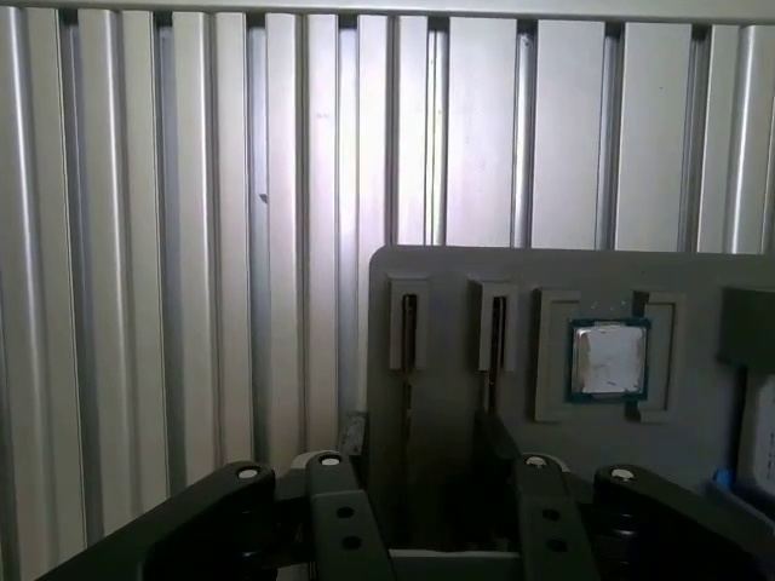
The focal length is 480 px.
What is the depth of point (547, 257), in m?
0.210
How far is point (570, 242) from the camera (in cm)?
21.7
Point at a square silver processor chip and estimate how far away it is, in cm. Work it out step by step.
Position in the image: (609, 347)
Edge pixels: (607, 394), (610, 322)
Apparent size = √((610 − 607)² + (394 − 322)²) = 72 px
True size ≈ 3.2 cm
Depth = focal length × true size / apparent size = 480 × 3.2 / 72 = 21.3 cm
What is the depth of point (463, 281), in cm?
20.8
